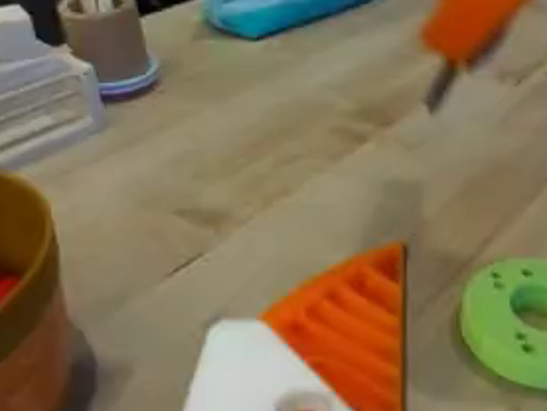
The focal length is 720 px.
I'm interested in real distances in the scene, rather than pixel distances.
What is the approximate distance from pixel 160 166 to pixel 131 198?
4.1cm

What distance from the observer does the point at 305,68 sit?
66.6cm

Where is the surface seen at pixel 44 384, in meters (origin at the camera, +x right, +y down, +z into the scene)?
(-0.094, 0.075, 0.318)

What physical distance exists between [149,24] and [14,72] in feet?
0.749

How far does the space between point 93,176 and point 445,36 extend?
348 mm

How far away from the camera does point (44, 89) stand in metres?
0.548

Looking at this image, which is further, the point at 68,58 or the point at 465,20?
the point at 68,58

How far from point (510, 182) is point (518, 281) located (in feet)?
0.441

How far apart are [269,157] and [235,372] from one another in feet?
1.257

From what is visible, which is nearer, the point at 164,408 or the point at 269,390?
the point at 269,390

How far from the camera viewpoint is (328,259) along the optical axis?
444 mm

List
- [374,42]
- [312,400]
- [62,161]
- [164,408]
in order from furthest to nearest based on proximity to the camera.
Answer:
[374,42] > [62,161] > [164,408] > [312,400]

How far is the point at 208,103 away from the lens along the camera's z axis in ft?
2.002

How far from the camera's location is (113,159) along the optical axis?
54.4cm

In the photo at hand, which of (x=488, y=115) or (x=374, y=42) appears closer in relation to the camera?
(x=488, y=115)

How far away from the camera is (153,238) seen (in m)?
0.467

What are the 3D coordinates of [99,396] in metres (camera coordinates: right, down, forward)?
(-0.083, 0.093, 0.367)

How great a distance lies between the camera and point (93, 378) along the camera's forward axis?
0.375m

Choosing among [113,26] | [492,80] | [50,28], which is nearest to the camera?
[113,26]

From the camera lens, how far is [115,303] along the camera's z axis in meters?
0.419

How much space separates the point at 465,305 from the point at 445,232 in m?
0.089

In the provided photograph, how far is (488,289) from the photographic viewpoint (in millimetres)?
388

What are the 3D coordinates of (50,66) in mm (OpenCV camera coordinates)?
(-157, -99, 556)
